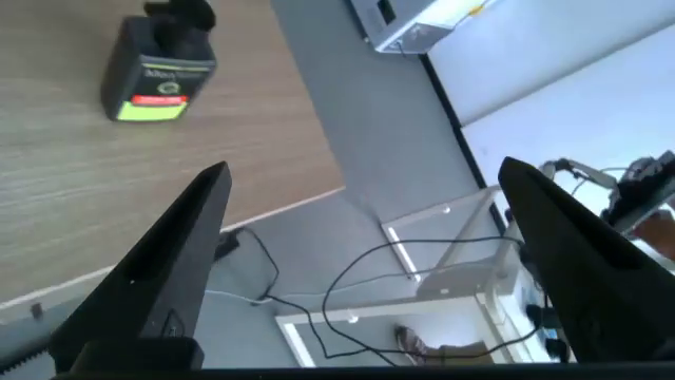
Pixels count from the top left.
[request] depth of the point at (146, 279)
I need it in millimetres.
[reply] 77 millimetres
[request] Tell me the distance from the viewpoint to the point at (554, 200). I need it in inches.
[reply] 3.7 inches
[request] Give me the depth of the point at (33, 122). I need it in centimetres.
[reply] 26.1 centimetres
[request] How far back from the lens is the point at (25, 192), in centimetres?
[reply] 24.5 centimetres
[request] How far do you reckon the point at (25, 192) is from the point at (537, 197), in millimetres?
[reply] 319 millimetres
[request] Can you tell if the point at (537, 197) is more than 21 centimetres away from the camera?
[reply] nope
